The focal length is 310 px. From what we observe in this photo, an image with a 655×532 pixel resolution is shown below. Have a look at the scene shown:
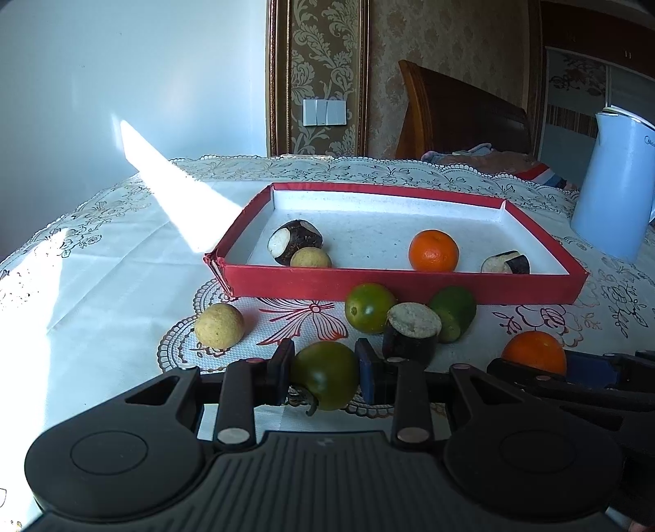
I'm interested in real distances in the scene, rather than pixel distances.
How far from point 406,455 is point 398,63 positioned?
1404mm

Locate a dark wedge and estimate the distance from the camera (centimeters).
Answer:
(506, 262), 20.9 centimeters

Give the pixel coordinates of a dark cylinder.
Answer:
(412,333)

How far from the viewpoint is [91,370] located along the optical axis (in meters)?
0.151

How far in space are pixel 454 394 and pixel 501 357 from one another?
9.4 cm

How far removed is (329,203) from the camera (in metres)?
0.370

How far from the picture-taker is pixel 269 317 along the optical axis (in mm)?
210

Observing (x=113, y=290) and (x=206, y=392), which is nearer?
(x=206, y=392)

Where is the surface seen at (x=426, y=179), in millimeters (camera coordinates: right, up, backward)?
(196, 177, -544)

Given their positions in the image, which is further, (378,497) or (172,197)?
(172,197)

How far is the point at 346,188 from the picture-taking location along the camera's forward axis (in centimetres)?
36.3

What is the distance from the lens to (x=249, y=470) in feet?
0.158

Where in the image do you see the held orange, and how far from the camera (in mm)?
(534,357), 131 mm

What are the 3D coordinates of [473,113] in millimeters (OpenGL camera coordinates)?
(820, 873, -1372)

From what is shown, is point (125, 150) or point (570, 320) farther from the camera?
point (125, 150)

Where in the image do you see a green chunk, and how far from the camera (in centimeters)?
[454, 312], 17.6 centimeters

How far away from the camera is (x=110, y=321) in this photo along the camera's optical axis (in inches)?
7.53

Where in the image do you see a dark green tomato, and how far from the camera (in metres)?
(326,374), 0.123 metres

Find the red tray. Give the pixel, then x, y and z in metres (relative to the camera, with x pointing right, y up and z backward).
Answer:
(400, 283), at (0.053, -0.008, -0.204)

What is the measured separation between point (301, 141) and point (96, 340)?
892 millimetres

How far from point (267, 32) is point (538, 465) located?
987 millimetres

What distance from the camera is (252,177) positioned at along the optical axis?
0.521 meters

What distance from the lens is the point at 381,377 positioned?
0.332 feet
